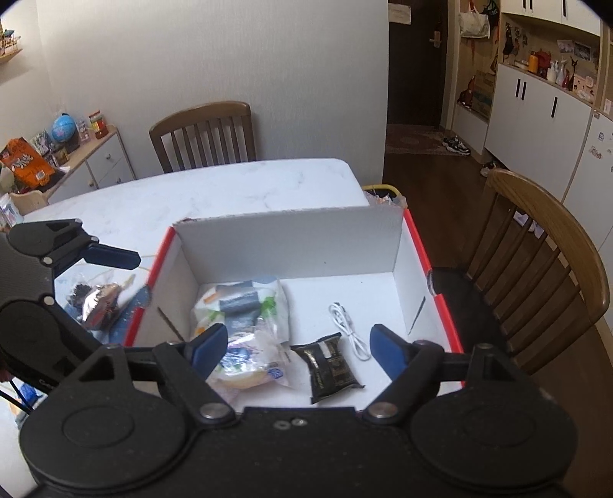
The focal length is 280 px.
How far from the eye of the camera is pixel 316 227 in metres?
0.326

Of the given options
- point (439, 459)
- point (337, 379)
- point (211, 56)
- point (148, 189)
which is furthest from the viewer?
point (211, 56)

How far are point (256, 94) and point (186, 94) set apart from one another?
0.317m

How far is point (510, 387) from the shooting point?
0.176ft

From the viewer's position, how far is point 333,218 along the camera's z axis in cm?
31.7

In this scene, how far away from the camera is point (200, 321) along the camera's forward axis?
1.013ft

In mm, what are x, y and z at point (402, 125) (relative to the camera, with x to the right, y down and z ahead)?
(1080, -1424, 2626)

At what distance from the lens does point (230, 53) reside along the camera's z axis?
36.08 inches

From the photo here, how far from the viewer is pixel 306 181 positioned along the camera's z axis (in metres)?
0.563

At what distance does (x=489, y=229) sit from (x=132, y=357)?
193.4cm

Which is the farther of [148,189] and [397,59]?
[397,59]

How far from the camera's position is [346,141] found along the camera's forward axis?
4.081ft

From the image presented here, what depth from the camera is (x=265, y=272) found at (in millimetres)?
375

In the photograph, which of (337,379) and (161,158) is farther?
(161,158)

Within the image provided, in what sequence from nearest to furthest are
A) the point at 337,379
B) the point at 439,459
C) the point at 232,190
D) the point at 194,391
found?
the point at 439,459, the point at 194,391, the point at 337,379, the point at 232,190

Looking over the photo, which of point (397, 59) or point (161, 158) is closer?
point (161, 158)

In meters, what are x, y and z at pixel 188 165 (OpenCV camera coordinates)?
(-0.521, -0.448, 1.215)

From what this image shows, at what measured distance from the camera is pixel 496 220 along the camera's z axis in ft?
5.161

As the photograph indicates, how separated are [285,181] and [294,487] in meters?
0.570

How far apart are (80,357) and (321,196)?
18.54 inches

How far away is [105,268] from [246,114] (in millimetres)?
892

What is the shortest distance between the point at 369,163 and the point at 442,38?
208.5 centimetres

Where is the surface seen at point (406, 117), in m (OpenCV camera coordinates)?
(1.115, -1.506, 2.570)
